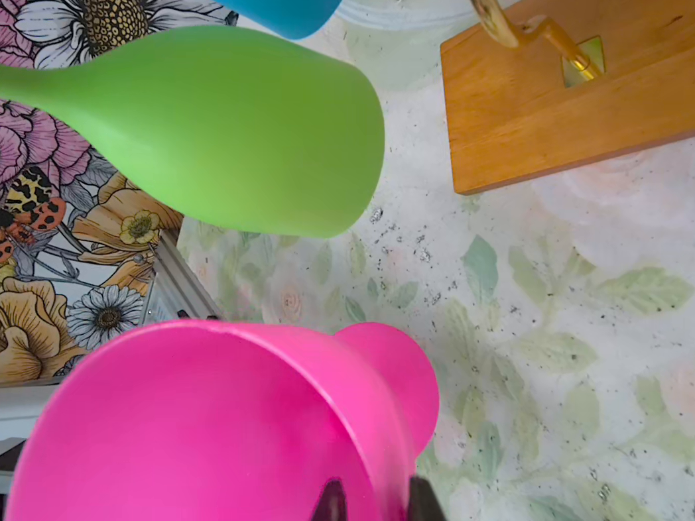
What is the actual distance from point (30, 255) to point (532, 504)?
2.346 feet

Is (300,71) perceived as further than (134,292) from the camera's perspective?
No

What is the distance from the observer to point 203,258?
2.231ft

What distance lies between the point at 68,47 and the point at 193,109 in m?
0.560

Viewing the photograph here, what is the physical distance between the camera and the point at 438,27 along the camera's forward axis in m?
0.389

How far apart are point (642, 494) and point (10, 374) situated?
2.840 feet

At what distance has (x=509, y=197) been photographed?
0.339 metres

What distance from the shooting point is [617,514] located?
28.6 cm

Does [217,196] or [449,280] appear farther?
[449,280]

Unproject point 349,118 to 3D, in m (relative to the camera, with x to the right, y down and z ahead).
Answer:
(0.001, -0.055, 0.183)

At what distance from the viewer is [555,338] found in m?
0.314

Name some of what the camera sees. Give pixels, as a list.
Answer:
- wine glass rack (647, 34)

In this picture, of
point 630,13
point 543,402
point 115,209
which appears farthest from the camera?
point 115,209

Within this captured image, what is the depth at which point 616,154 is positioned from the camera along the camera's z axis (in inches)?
10.85

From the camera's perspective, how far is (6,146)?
23.43 inches

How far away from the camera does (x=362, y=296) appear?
450mm

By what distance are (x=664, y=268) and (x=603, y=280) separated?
3.6 cm

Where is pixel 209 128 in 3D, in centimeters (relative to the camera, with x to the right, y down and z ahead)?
(-4.7, -4.2, 15.5)
